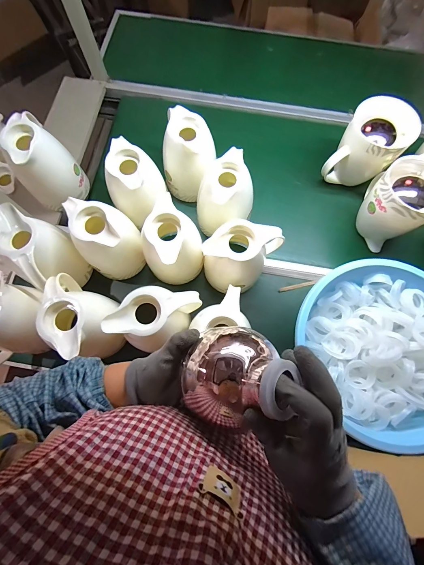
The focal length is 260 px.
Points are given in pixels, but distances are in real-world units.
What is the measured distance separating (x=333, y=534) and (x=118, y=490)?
0.20 metres

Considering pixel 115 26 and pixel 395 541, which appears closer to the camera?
pixel 395 541

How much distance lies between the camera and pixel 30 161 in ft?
1.91

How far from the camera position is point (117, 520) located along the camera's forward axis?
0.630ft

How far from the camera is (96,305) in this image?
560 mm

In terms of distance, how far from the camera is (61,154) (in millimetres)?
644

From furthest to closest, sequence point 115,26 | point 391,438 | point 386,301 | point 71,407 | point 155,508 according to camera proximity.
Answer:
1. point 115,26
2. point 386,301
3. point 391,438
4. point 71,407
5. point 155,508

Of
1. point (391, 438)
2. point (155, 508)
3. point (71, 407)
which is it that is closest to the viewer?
point (155, 508)

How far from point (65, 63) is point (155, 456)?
2617 millimetres

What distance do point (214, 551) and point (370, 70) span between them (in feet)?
4.53

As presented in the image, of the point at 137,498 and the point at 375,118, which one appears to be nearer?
the point at 137,498

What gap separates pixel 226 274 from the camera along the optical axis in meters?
0.59

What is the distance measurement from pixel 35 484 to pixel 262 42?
1.29 metres

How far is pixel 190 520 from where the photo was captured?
200mm

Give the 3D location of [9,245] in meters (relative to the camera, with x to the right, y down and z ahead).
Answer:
(-0.408, -0.074, 0.531)

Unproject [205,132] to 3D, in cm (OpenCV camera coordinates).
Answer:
(-1.5, -36.3, 63.8)

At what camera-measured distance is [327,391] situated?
244 millimetres

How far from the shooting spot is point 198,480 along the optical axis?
9.40 inches

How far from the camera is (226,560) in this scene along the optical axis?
0.619ft

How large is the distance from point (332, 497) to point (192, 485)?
0.417 feet

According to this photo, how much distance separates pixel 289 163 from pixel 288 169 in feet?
0.06

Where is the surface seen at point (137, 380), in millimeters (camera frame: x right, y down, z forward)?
(-100, 131, 351)

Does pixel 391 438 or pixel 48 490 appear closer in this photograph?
pixel 48 490
